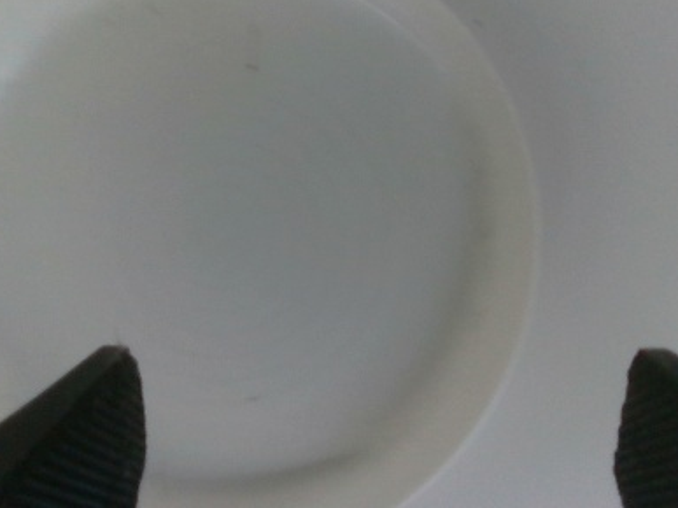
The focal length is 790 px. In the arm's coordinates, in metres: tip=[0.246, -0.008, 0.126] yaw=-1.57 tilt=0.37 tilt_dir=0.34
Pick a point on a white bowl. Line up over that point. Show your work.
White bowl: at (218, 193)
Spot straight below the gripper: (415, 292)
Error right in the image: about -0.062 m
Error up in the image: about 0.029 m
Image right, in the arm's axes = (cos(yaw), sin(yaw)) = (cos(-1.57), sin(-1.57)) = (0.001, -1.000)
Image up, in the arm's axes = (-sin(yaw), cos(yaw)) = (1.000, 0.001)
Move = error right * image right + error up * image up = -0.062 * (0.001, -1.000) + 0.029 * (1.000, 0.001) = (0.029, 0.062) m
Goal = tip + move = (0.246, -0.008) + (0.029, 0.062) = (0.275, 0.054) m
Distance to move = sqrt(0.029^2 + 0.062^2) = 0.068 m
Lined up before moving (within 0.02 m)? 0.068 >= 0.02, so no
